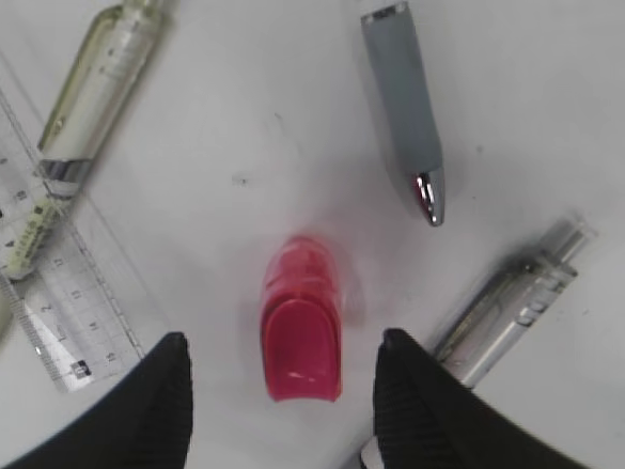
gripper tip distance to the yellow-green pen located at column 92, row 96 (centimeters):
7.8
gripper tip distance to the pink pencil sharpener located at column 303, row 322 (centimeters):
0.8
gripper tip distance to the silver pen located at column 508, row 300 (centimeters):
6.6
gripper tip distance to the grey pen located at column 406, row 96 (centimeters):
6.7
